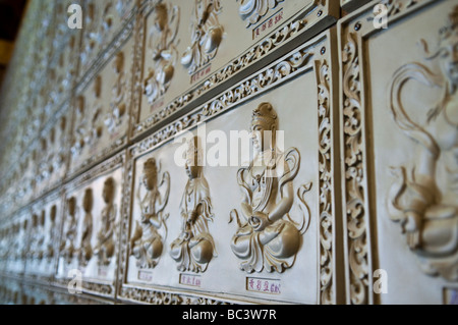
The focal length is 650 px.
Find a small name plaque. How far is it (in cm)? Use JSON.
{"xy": [263, 285], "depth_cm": 77.1}
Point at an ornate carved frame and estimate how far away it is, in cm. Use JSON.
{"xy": [326, 161], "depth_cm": 70.9}
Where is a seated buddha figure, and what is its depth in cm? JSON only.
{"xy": [268, 201], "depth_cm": 77.7}
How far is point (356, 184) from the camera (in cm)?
67.5
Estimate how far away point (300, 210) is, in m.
0.736
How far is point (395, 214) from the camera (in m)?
0.635
